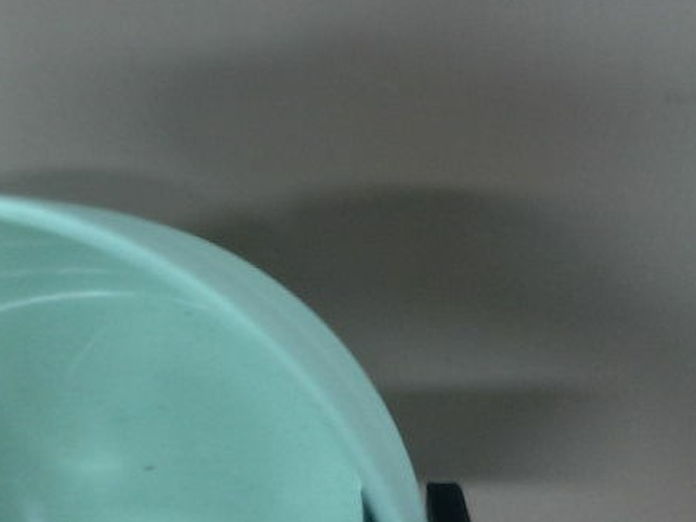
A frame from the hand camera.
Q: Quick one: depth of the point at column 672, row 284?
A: 18.5 cm
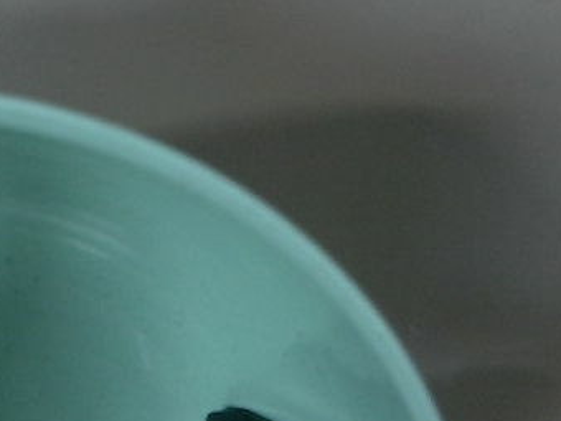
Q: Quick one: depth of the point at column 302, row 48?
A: 15.4 cm
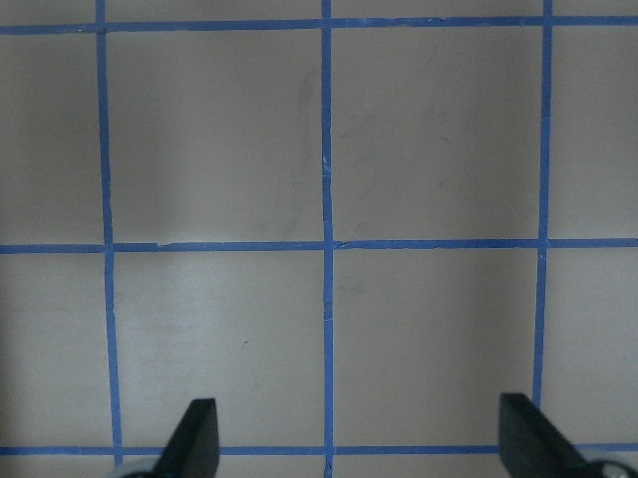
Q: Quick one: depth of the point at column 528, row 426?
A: 12.4 cm
